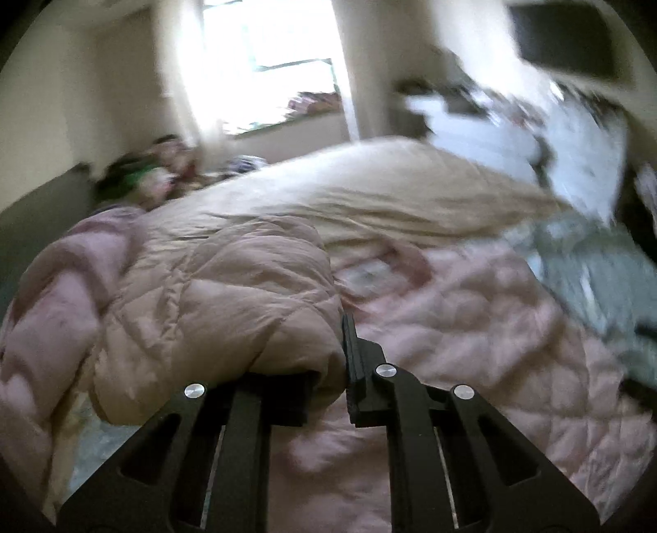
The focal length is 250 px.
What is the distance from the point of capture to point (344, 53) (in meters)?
1.827

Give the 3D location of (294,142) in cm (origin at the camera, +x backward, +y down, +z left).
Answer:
(-236.2, -121.5, 34.6)

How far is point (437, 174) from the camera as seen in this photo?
2.720 ft

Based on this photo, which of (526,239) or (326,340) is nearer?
(326,340)

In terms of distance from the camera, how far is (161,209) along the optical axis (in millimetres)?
1278

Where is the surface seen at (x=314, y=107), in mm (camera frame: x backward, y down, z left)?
(-2224, -1564, 137)

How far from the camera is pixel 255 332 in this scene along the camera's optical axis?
0.071m

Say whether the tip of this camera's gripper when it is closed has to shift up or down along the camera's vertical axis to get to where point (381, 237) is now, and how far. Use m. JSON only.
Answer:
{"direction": "up", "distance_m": 0.089}

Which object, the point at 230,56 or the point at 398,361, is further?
the point at 230,56

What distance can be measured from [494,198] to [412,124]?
2.177m

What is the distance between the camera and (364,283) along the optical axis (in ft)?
1.429

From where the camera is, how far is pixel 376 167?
1005mm

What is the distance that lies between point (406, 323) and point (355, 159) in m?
1.018

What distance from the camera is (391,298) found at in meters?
0.399

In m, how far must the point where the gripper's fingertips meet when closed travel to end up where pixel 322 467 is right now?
0.193

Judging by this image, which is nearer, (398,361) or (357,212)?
(398,361)

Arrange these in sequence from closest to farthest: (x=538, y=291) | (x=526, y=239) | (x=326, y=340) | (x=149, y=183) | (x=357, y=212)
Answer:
(x=326, y=340) < (x=538, y=291) < (x=526, y=239) < (x=357, y=212) < (x=149, y=183)

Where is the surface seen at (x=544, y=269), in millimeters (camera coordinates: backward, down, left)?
(-367, 15, -433)

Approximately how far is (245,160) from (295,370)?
2.380 meters

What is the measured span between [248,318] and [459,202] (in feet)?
2.324

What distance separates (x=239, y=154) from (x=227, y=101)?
0.905 meters

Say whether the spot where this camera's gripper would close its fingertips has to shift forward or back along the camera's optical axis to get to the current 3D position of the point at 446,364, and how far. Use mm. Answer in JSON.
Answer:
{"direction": "forward", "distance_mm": 110}

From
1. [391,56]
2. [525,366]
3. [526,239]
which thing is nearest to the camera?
[525,366]

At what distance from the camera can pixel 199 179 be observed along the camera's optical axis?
6.149 feet

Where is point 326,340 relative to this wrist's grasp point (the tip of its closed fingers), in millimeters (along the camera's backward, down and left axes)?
(53, -10, 0)

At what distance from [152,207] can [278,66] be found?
230.1 centimetres

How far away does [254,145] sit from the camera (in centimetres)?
226.9
